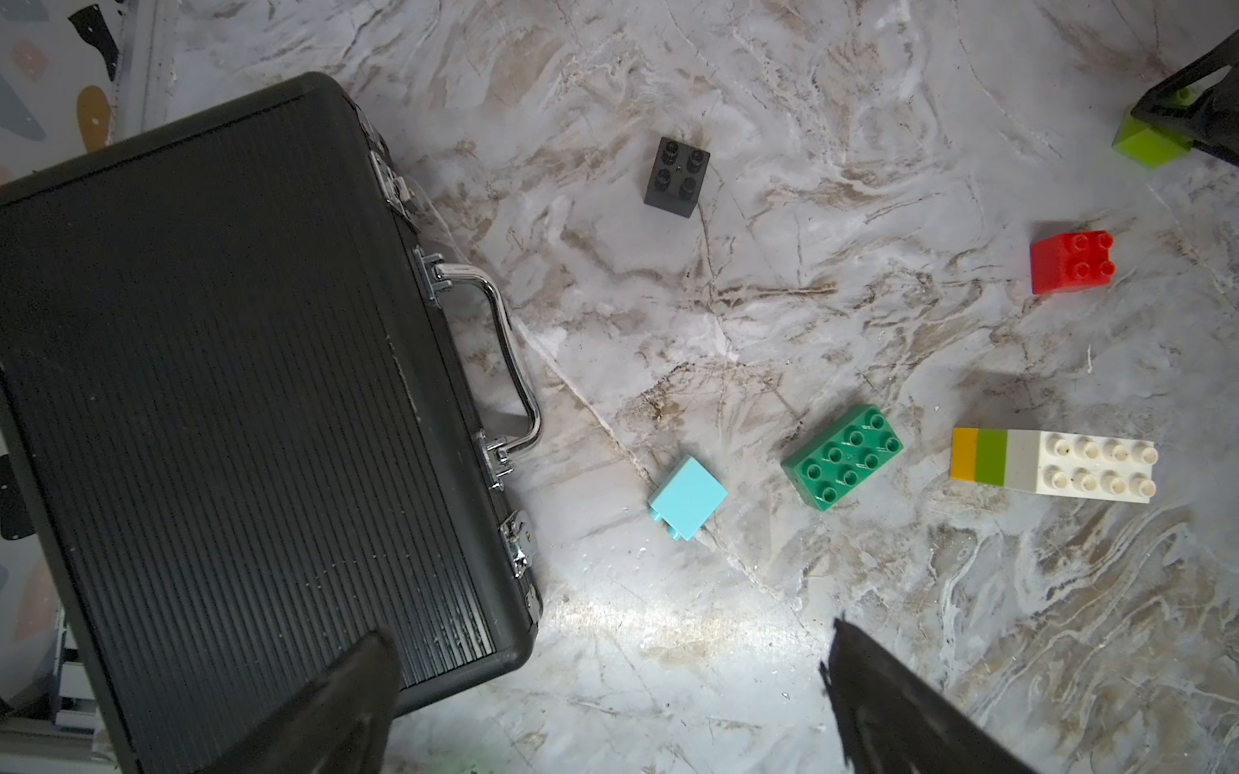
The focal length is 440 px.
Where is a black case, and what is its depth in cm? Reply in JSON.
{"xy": [260, 466], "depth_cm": 21.1}
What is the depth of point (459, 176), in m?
0.278
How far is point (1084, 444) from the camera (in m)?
0.230
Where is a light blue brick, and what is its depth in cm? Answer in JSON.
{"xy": [690, 495], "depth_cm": 26.6}
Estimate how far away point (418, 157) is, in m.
0.278
